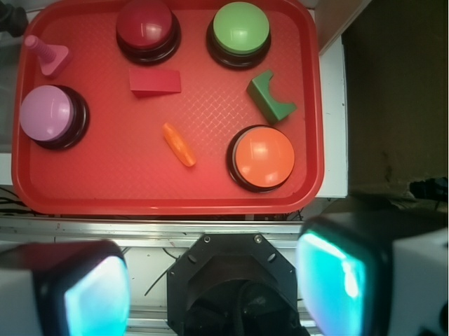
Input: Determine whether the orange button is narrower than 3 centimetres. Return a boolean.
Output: false
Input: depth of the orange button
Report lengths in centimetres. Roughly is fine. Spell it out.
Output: twenty-seven centimetres
